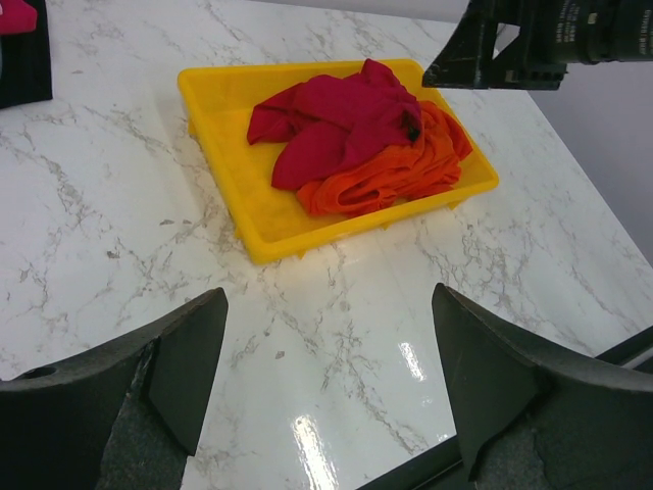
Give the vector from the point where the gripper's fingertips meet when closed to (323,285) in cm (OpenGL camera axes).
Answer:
(-0.8, -2.5, -30.4)

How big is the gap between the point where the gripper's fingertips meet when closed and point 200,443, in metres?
0.268

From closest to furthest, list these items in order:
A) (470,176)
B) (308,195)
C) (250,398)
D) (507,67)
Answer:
(507,67)
(250,398)
(308,195)
(470,176)

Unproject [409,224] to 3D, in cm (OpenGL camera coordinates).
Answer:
(10.5, 3.1, -54.2)

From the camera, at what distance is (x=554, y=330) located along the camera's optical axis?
1.787 ft

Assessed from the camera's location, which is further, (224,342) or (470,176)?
(470,176)

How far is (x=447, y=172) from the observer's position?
53.3cm

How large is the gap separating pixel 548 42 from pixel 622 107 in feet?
1.912

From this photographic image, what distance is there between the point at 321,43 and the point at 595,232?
568mm

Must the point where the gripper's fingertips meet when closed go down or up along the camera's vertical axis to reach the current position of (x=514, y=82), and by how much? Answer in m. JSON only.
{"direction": "up", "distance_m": 0.160}

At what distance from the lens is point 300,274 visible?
0.450m

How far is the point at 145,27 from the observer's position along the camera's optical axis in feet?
1.783

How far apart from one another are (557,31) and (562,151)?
21.05 inches

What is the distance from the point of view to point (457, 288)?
0.520 meters

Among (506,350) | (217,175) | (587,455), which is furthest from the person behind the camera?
(217,175)

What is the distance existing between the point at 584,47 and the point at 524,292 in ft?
1.133

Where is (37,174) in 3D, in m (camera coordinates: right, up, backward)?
(-0.298, 0.074, -0.399)

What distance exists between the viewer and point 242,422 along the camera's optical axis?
360 mm

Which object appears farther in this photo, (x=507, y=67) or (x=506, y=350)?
(x=507, y=67)

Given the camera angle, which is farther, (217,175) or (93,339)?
(217,175)

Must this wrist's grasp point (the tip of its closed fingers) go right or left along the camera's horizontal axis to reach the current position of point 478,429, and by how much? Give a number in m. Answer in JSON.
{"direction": "right", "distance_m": 0.040}

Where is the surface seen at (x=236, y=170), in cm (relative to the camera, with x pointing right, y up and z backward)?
(-11.6, 9.2, -48.2)

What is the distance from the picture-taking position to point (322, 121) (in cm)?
49.0

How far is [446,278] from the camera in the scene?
52.0cm

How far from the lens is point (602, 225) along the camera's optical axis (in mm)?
701

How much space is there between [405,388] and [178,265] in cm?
27.2

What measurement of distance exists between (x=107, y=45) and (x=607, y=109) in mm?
868
